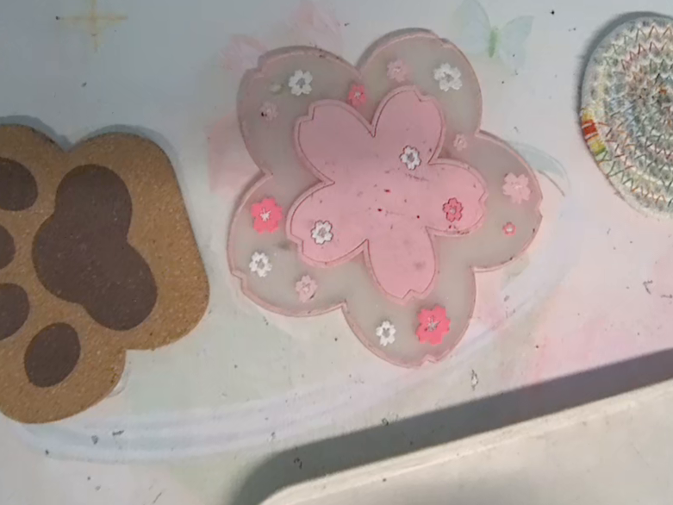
Query: Depth of the spot at (398,382) from the viewer?
[1] 21.1 inches
[2] 10.6 inches
Result: [2]
Query: Depth of the pink flower at pixel (384,196) from the viewer?
[1] 11.2 inches
[2] 5.5 inches
Result: [1]
Query: Depth of the spot at (86,262) from the viewer?
[1] 19.3 inches
[2] 5.5 inches
[3] 10.3 inches
Result: [3]
Query: Depth of the spot at (182,501) from the viewer?
[1] 28.9 inches
[2] 9.9 inches
[3] 16.9 inches
[4] 49.3 inches
Result: [2]
Query: Depth of the spot at (646,295) from the viewer?
[1] 11.5 inches
[2] 5.8 inches
Result: [1]
Query: Depth of the spot at (332,423) from the viewer?
[1] 10.4 inches
[2] 15.4 inches
[3] 33.9 inches
[4] 22.8 inches
Result: [1]
Query: Depth reading at the spot at (119,441)?
[1] 14.1 inches
[2] 9.9 inches
Result: [2]
Query: From the camera's point of view, is the spot at (314,321) more than 5 inches away?
[1] No
[2] Yes
Result: [2]
